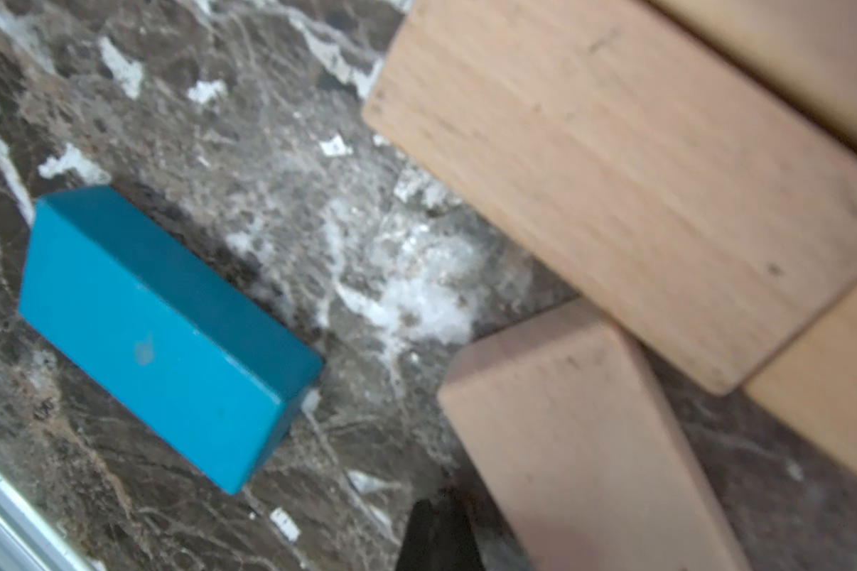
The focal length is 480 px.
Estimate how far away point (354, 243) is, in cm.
8.9
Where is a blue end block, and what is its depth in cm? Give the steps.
Position in the image: (171, 339)
Opposite edges: (103, 387), (206, 265)
Size in the image = √((206 - 103)² + (387 - 265)²) = 160 px
Physical size ≈ 3.2 cm
Distance = focal length · physical size / size in the image = 480 · 3.2 / 160 = 9.6 cm
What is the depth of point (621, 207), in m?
0.060
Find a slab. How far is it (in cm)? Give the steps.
Position in the image: (550, 395)
Opposite edges: (533, 560), (701, 472)
Size in the image = √((701 - 533)² + (560 - 472)²) = 190 px
Physical size ≈ 3.0 cm
Distance = focal length · physical size / size in the image = 480 · 3.0 / 190 = 7.6 cm
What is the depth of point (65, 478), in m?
0.142
